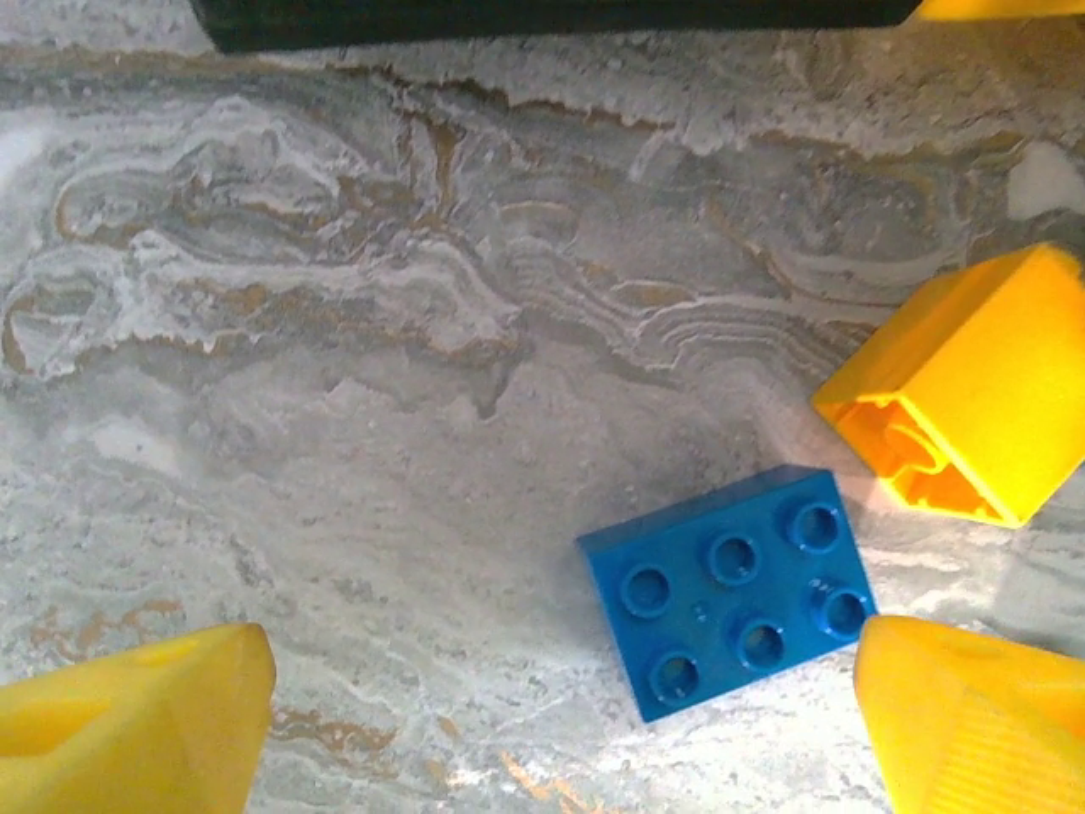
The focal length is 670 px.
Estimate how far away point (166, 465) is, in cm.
12.9
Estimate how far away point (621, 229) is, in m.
0.138
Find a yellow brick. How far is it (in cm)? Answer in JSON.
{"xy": [975, 390], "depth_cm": 11.1}
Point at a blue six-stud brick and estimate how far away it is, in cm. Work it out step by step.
Position in the image: (729, 590)
Opposite edges: (613, 630), (855, 543)
Apparent size = √((855 - 613)² + (630 - 543)²) = 257 px
True size ≈ 4.7 cm
Distance from the camera = focal length × true size / apparent size = 670 × 4.7 / 257 = 12.3 cm
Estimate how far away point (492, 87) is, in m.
0.137
